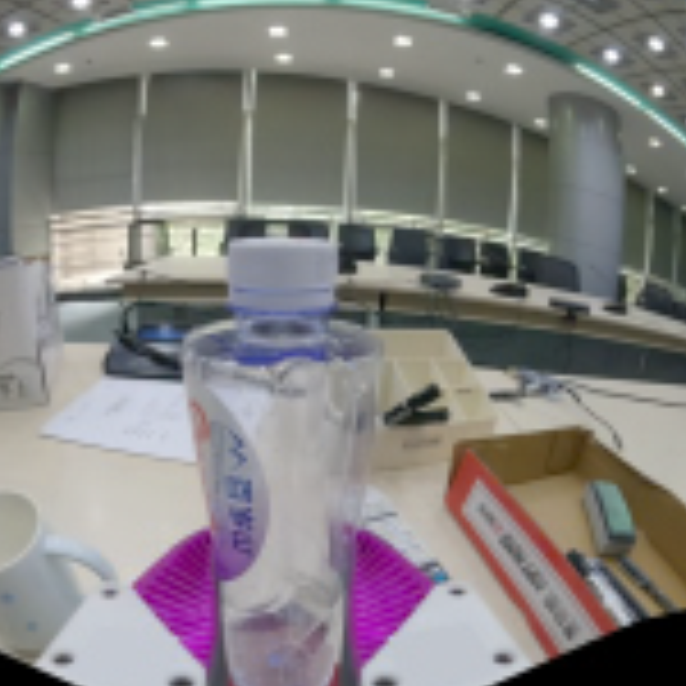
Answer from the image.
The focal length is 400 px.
1. From pixel column 587, row 477, how far is pixel column 16, row 482?
A. 0.33 metres
B. 0.22 metres
C. 0.71 metres
D. 0.48 metres
C.
2. Can you measure pixel column 409, row 281 to pixel column 532, row 249?
A. 5.19 metres
B. 8.62 metres
C. 14.32 metres
A.
3. Distance of pixel column 491, row 235 relative to pixel column 290, row 130?
A. 0.68 metres
B. 1.16 metres
C. 3.33 metres
D. 1.96 metres
C.
4. Tell me the distance from the viewpoint to pixel column 468, row 326.
A. 4.73 metres
B. 2.21 metres
C. 10.13 metres
B.
5. Pixel column 532, row 249 is it farther from camera than pixel column 587, row 477?
A. Yes
B. No
A.
6. Work out how far pixel column 409, row 281 is from the camera's viewpoint.
A. 3.09 metres
B. 1.19 metres
C. 1.92 metres
D. 0.74 metres
C.
7. does pixel column 290, row 130 sit further than 2 metres away from the lens
A. Yes
B. No
A.
8. In this picture, how far from the camera is pixel column 16, row 482?
A. 0.31 metres
B. 0.14 metres
A.
